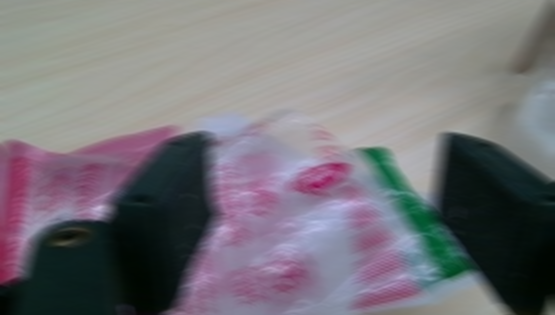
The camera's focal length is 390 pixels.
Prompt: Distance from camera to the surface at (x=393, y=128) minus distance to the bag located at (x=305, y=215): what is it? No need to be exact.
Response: 8 centimeters.

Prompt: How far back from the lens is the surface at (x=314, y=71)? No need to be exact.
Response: 30 centimeters.

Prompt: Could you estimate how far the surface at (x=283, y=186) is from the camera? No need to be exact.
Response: 20 centimeters.

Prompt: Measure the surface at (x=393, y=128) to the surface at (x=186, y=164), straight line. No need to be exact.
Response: 20 centimeters.

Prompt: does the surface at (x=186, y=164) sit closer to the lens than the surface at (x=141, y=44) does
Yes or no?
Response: Yes.

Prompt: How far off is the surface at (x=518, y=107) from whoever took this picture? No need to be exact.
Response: 21 centimeters.

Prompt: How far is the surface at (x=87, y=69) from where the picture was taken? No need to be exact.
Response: 31 centimeters.

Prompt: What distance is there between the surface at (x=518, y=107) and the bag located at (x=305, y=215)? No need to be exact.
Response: 14 centimeters.

